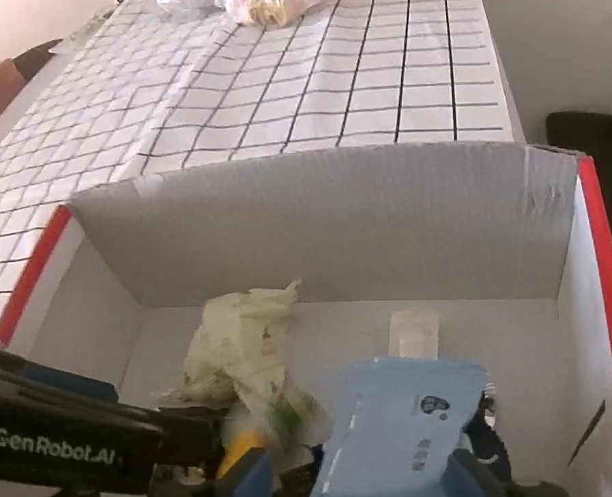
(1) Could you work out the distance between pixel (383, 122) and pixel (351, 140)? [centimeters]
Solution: About 3.4 cm.
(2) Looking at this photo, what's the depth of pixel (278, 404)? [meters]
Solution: About 0.252 m.
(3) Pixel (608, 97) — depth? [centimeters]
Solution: About 80.3 cm.
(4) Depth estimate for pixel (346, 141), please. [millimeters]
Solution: About 414 mm.
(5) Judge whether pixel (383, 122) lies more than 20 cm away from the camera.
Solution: Yep.
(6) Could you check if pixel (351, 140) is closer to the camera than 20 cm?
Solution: Nope.
